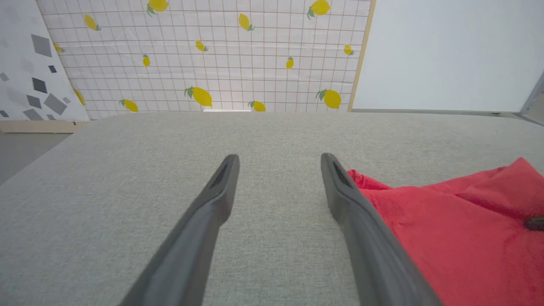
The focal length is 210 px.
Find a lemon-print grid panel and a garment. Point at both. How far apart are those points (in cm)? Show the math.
Lemon-print grid panel: pixel (212, 55), depth ≈ 83.7 cm
Garment: pixel (446, 229), depth ≈ 18.9 cm
Gap across the image ≈ 60.3 cm
Depth gap = 83.7 - 18.9 = 64.8 cm
Distance = sqrt(gap across the image^2 + depth gap^2) = sqrt(60.3^2 + 64.8^2) = 88.5 cm
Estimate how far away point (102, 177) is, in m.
0.265
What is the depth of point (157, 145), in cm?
32.5
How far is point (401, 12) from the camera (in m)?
0.914
